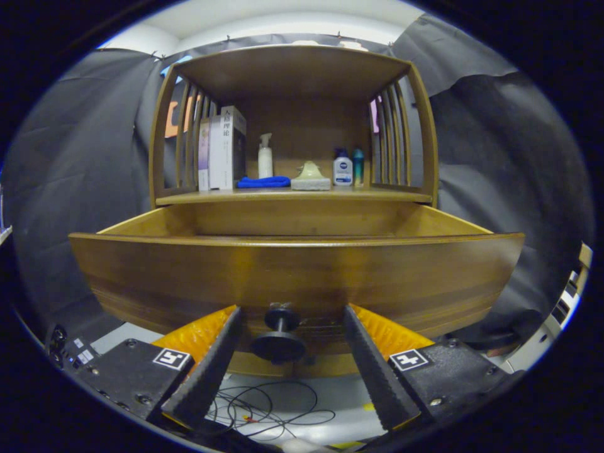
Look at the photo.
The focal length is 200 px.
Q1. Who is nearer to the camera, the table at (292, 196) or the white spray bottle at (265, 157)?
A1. table

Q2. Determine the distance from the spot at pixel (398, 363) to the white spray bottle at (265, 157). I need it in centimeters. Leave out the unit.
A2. 64.2

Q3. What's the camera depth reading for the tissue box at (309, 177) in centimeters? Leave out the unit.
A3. 36.2

